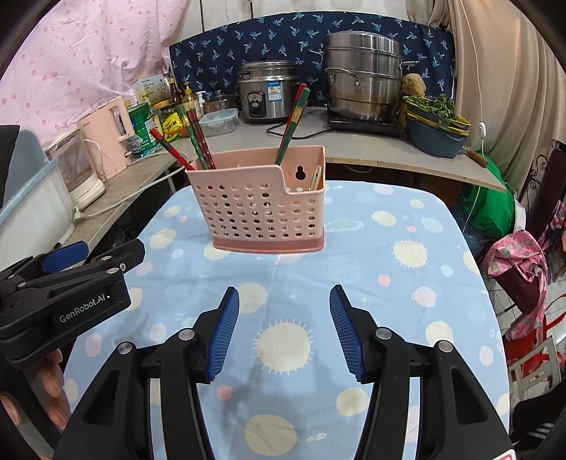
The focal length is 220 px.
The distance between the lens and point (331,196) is forty-four centimetres.
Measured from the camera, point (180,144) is seventy-one centimetres away.
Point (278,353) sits twenty-three centimetres from the camera.
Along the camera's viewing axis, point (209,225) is thirty-three centimetres out.
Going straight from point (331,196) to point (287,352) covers thirty-two centimetres.
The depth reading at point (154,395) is eighteen centimetres.
